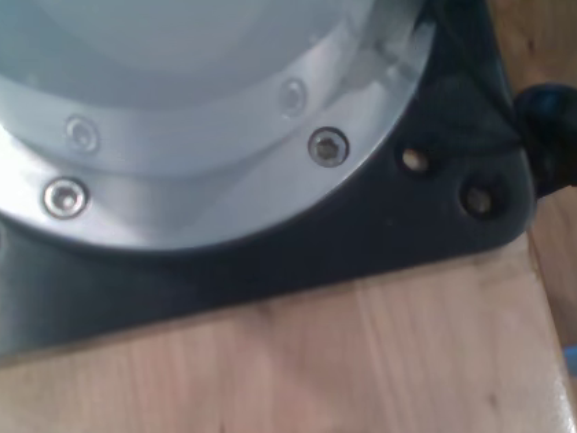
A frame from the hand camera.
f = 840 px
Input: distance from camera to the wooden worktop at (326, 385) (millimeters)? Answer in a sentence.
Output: The depth is 183 millimetres.
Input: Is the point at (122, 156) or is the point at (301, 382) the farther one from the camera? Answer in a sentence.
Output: The point at (301, 382), it's more distant.
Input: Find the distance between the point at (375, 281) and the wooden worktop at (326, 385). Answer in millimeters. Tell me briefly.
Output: Roughly 26 millimetres in a straight line.
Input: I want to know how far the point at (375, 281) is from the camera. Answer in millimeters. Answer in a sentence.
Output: The point at (375, 281) sits about 188 millimetres away.
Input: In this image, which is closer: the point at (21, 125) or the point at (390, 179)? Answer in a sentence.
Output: The point at (21, 125) sits closer.
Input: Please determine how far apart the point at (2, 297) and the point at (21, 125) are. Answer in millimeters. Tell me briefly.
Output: Around 66 millimetres.
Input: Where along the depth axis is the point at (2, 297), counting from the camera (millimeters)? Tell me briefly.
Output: Roughly 178 millimetres.
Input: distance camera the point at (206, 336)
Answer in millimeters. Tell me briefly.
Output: Roughly 183 millimetres from the viewpoint.
